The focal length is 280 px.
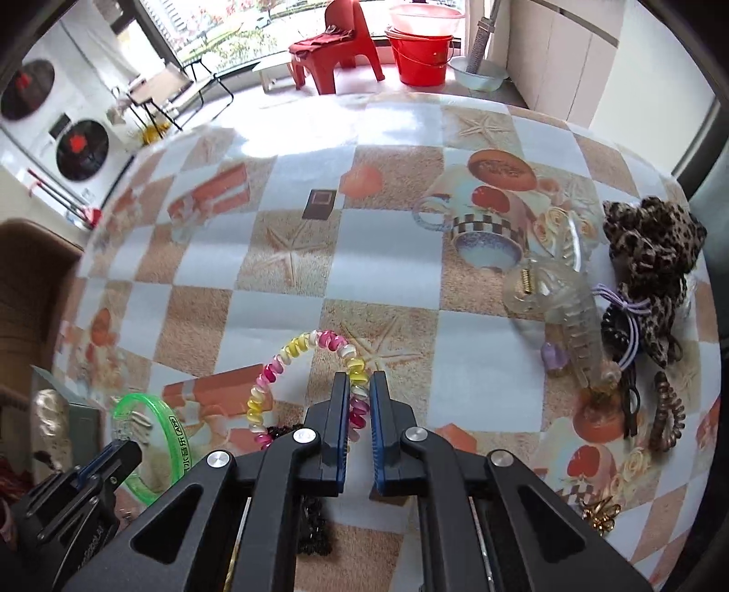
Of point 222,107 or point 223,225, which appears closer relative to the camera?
point 223,225

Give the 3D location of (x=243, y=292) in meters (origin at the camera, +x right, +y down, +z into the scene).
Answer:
(-0.075, -0.012, 0.174)

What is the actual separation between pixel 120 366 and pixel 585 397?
34.7 centimetres

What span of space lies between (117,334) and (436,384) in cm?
27.0

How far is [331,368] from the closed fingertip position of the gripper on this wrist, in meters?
0.026

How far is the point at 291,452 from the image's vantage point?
6.5 cm

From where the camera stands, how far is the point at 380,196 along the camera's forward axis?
17.5 cm

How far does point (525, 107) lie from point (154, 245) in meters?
1.538

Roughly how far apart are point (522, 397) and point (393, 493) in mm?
101

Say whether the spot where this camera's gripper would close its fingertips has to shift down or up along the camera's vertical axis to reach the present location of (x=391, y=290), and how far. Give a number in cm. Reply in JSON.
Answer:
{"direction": "up", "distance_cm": 4.8}

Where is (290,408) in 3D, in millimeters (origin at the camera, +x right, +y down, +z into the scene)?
(-37, 54, 146)

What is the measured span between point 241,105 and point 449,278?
74.58 inches

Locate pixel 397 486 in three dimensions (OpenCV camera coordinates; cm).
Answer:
(1.0, 4.5, 6.1)

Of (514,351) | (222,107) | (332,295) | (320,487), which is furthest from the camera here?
(222,107)

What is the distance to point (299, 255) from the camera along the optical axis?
17.4 centimetres

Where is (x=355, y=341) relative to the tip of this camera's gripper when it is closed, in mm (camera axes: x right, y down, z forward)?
(-2, -20, 23)

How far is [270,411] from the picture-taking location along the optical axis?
0.147 m

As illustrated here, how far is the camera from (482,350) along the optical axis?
0.138 meters

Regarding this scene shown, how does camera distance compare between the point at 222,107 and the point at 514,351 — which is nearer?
the point at 514,351

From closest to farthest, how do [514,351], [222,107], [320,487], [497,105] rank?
1. [320,487]
2. [514,351]
3. [497,105]
4. [222,107]

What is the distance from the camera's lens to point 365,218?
0.173 meters

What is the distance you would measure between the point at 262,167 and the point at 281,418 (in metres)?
0.194

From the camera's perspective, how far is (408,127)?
0.615ft

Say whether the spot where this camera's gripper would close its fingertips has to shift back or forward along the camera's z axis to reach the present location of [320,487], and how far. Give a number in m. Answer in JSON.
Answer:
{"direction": "back", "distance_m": 0.068}

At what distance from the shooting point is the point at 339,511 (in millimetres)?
123

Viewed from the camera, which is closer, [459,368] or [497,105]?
[459,368]

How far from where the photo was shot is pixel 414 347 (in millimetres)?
145
